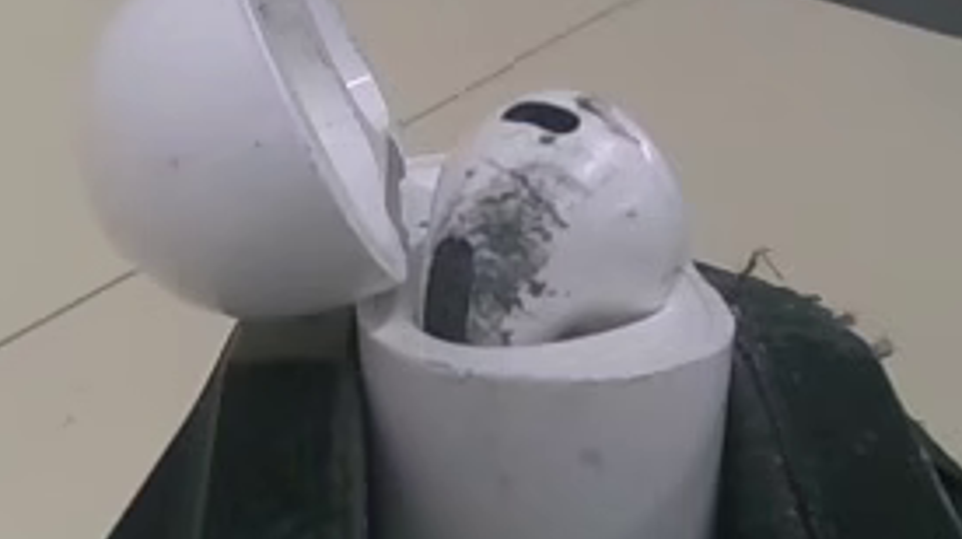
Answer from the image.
The earbud at <561, 229> is roughly 0.014 meters across.
The camera sees the lid at <243, 166> at a depth of 0.070 meters.
The Euclidean distance from the earbud at <561, 229> to the lid at <243, 166> measures 0.017 meters.
